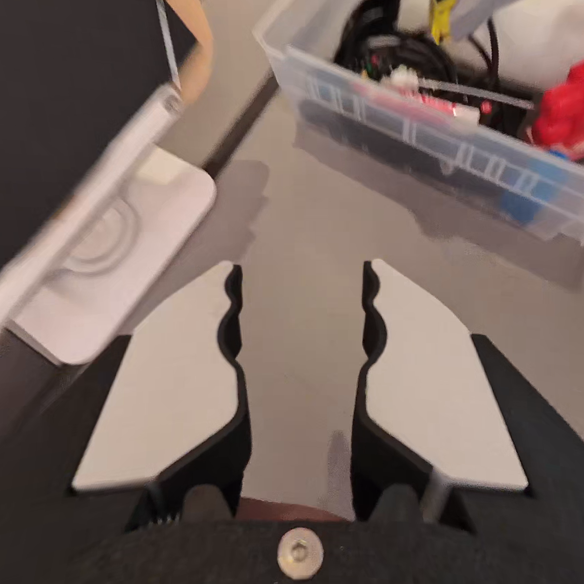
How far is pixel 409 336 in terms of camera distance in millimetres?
90

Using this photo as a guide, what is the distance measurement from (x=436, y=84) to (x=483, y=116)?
0.182 ft

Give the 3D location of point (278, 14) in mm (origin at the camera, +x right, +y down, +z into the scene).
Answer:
(-10, -224, 304)

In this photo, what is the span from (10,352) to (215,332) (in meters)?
0.38

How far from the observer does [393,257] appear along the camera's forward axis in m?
0.32

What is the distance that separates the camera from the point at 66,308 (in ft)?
1.22

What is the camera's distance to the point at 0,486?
62 millimetres

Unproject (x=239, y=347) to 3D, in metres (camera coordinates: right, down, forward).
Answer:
(-0.015, 0.016, 0.109)

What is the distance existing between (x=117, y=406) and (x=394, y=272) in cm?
8.3

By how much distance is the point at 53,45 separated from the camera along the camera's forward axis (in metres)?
0.21

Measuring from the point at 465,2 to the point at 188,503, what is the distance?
1.001ft

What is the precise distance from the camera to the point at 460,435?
0.07m

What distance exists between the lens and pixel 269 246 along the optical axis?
0.35 meters

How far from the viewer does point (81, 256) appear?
37.8 centimetres

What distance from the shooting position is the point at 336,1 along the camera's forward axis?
1.126 feet

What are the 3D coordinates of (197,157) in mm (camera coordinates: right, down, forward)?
(-99, -143, 403)
